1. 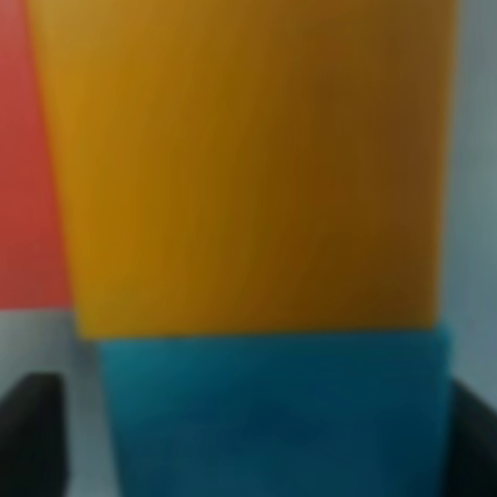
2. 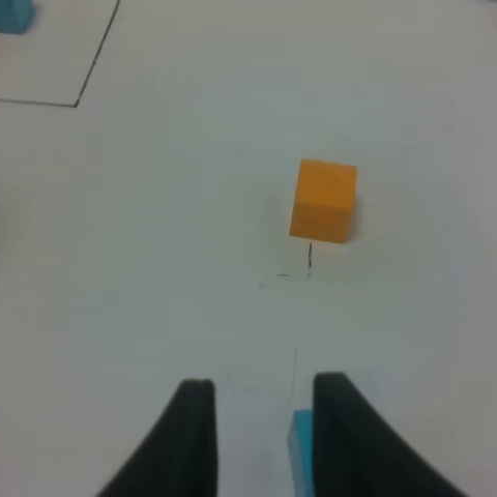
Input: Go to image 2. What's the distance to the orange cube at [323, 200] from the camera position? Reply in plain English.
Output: The distance between the lens and the orange cube at [323, 200] is 421 mm.
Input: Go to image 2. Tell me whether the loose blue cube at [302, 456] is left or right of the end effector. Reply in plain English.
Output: To reach the loose blue cube at [302, 456], the hand has to go right.
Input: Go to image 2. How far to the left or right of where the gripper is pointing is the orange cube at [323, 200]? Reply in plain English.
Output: The lateral offset of the orange cube at [323, 200] from the gripper fingertips is 58 mm to the right.
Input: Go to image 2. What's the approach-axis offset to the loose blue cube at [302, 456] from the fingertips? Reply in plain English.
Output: The forward offset of the loose blue cube at [302, 456] from the gripper's fingertips along the gripper's axis is 161 mm.
